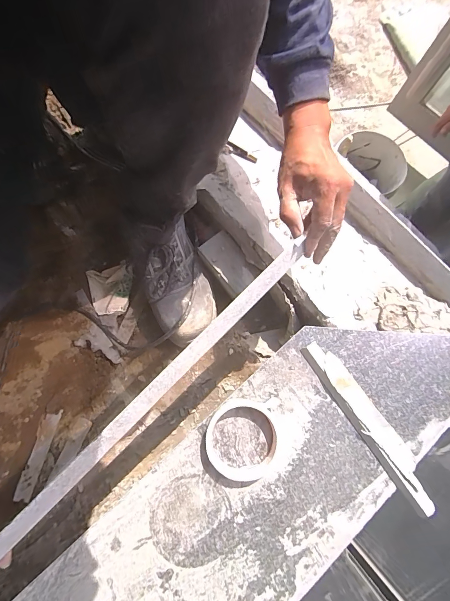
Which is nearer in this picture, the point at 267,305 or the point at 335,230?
the point at 335,230

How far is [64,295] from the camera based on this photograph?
568 mm

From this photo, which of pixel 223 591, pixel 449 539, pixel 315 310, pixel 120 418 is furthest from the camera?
pixel 449 539

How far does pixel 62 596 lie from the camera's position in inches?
13.57

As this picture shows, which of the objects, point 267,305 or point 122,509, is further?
point 267,305

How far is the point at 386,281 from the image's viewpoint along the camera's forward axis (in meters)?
0.48

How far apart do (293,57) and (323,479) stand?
1.555 ft

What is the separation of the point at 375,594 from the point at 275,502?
1.316 feet

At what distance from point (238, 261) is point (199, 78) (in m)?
0.34

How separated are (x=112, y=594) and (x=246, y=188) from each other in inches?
21.51

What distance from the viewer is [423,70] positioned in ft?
4.42

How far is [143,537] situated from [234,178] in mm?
497

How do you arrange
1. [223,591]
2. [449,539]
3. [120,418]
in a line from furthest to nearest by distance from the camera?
[449,539] → [223,591] → [120,418]

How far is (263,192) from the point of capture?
1.672 ft

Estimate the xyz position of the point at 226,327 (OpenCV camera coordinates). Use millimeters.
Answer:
(2, 30, 354)

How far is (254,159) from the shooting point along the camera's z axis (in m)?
0.51

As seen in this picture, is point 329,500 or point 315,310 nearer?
point 329,500

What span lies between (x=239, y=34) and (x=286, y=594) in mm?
511

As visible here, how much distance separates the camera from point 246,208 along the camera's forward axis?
497 millimetres

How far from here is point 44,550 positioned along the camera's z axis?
443 mm

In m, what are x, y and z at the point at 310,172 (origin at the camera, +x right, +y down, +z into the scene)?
(0.089, -0.132, 0.328)

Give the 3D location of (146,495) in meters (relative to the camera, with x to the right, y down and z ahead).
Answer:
(-0.091, 0.228, 0.371)

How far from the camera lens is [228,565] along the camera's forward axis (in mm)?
359
